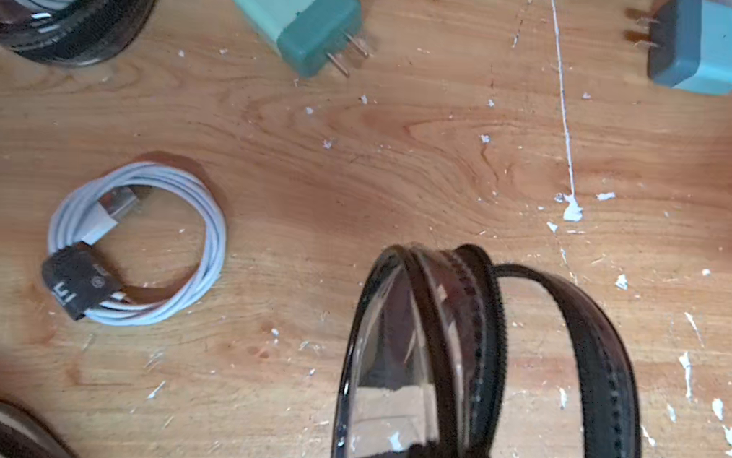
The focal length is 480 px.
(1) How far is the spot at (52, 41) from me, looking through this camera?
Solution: Close to 0.224 meters.
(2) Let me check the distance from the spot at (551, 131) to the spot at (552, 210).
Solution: Looks like 0.040 meters.
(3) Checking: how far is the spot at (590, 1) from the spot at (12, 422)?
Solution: Just about 0.325 meters.
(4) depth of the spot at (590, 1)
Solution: It's roughly 0.250 meters from the lens.
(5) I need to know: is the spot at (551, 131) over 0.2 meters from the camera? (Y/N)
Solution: Y
